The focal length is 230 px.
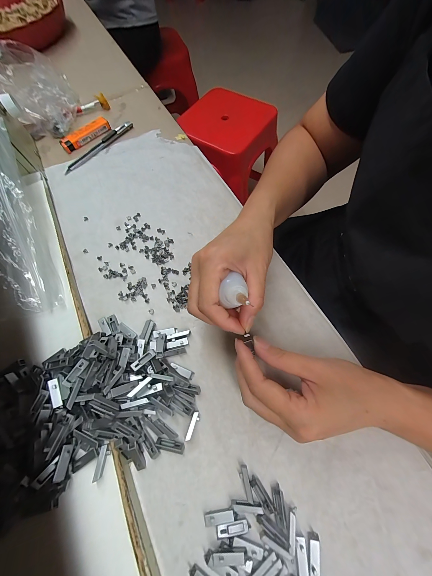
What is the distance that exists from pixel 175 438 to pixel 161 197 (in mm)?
284

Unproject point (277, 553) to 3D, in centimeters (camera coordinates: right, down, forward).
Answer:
(4.5, 19.5, 16.6)

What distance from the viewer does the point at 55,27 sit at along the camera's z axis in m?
0.427

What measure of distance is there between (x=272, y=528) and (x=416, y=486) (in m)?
0.119

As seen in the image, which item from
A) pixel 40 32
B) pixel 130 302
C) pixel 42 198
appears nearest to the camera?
pixel 130 302

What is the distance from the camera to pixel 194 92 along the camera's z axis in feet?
3.479

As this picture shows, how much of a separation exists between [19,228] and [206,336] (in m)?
0.215

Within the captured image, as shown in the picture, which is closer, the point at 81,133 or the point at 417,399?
the point at 417,399

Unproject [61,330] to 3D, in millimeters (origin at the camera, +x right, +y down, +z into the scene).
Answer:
(-157, 43, 230)

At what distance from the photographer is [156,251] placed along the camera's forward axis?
0.278m

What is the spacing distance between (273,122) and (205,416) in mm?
892

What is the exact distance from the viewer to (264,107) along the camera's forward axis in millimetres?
758

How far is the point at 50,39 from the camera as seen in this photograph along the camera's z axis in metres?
0.447

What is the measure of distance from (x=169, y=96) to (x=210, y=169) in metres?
1.443

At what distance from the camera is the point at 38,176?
1.020 ft

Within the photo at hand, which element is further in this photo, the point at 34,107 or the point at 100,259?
the point at 34,107

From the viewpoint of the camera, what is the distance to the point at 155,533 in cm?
17.9

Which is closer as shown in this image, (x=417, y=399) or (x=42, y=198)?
(x=417, y=399)

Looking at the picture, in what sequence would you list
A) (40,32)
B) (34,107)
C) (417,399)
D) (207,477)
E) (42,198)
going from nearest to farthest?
(417,399), (207,477), (42,198), (34,107), (40,32)

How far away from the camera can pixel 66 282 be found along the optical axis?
9.74 inches

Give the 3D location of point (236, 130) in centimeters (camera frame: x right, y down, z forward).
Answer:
(6.7, -50.5, 72.8)

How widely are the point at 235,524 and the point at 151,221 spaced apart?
31.0 cm

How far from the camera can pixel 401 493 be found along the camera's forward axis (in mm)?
179
